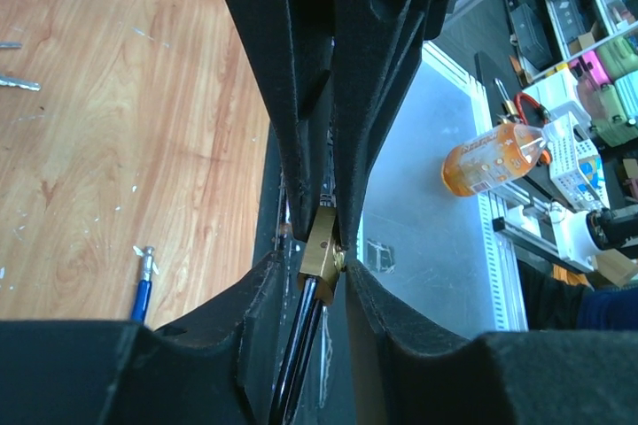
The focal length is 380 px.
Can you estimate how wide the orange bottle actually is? Looks like 93 millimetres.
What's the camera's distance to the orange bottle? Roughly 653 millimetres from the viewpoint.
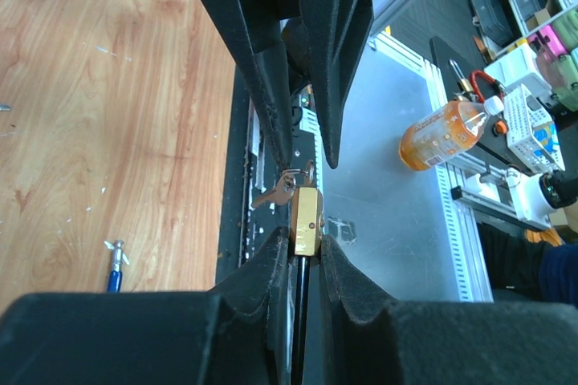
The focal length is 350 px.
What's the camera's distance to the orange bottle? Roughly 639 millimetres from the viewpoint.
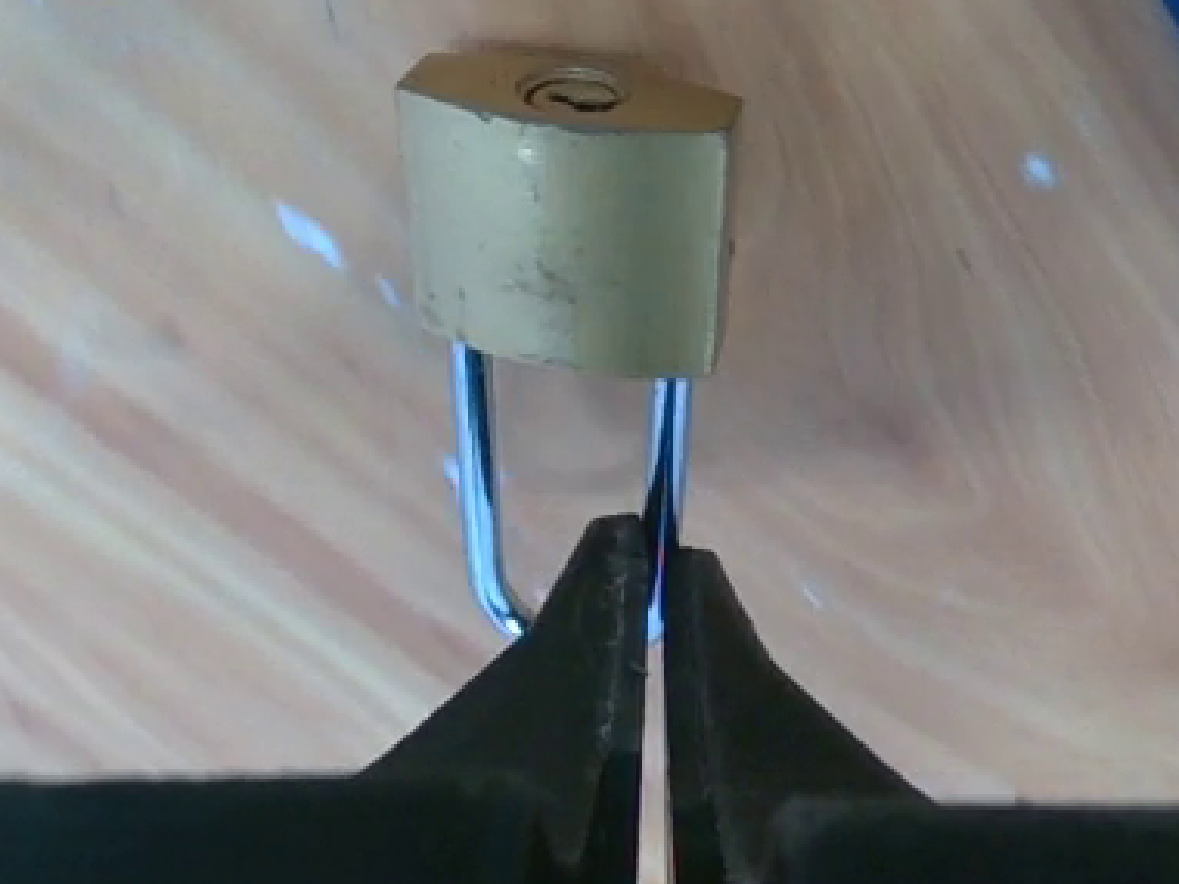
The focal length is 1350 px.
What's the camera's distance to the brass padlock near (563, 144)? Roughly 112 millimetres from the viewpoint.
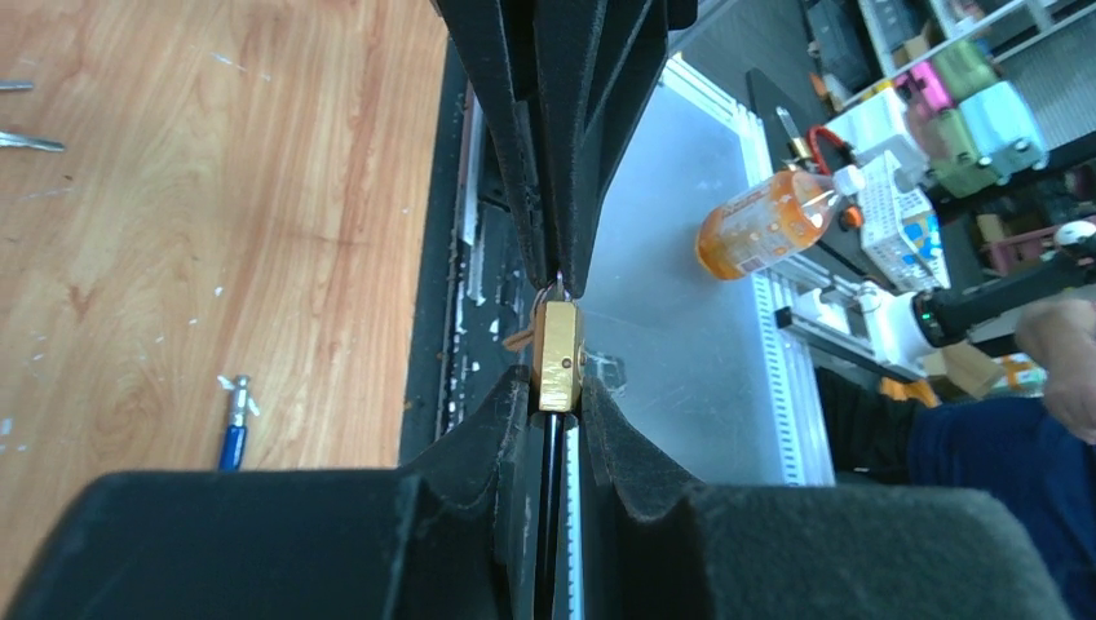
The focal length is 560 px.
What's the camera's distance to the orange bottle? Roughly 651 millimetres from the viewpoint.
